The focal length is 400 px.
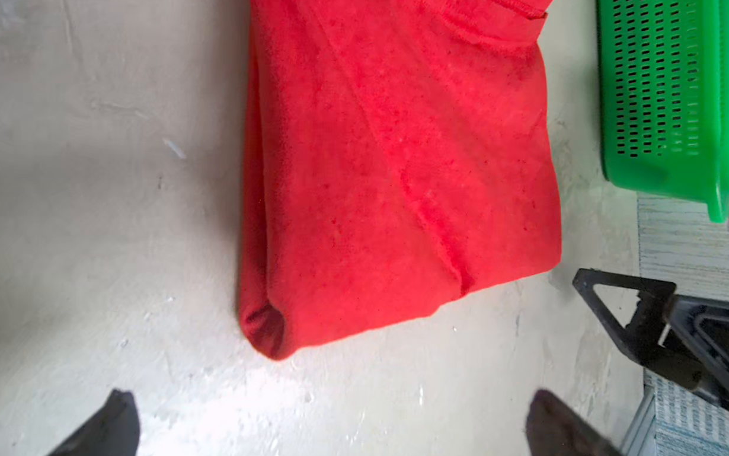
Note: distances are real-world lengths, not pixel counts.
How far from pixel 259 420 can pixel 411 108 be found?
0.14 meters

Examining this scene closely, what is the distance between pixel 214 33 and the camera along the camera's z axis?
0.14 metres

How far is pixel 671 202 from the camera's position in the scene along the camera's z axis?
614 mm

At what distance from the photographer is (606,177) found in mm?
481

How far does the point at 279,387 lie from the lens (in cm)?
16.8

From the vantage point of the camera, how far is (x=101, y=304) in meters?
0.12

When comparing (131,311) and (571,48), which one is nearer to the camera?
(131,311)

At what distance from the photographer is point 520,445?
0.33 metres

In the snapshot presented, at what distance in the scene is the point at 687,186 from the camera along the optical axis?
0.41 metres

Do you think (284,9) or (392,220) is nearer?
(284,9)

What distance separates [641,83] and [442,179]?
346mm

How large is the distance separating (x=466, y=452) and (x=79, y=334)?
0.24m

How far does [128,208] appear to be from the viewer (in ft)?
0.40

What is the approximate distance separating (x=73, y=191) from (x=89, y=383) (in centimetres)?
5.4

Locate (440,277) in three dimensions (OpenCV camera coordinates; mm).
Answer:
(35, 21, 199)

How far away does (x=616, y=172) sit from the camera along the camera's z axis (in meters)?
0.46

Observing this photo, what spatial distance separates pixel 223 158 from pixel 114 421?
0.09 m

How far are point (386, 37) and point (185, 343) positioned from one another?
0.453 ft

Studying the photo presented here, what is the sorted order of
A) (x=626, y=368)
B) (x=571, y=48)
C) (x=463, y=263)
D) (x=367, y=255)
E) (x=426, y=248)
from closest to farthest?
(x=367, y=255)
(x=426, y=248)
(x=463, y=263)
(x=571, y=48)
(x=626, y=368)

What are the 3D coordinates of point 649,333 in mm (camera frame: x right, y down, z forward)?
(228, 77, 350)

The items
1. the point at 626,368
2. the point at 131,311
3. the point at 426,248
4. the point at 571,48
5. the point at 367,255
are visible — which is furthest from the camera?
the point at 626,368

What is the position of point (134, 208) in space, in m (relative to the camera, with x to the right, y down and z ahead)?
(-0.074, -0.006, 0.123)
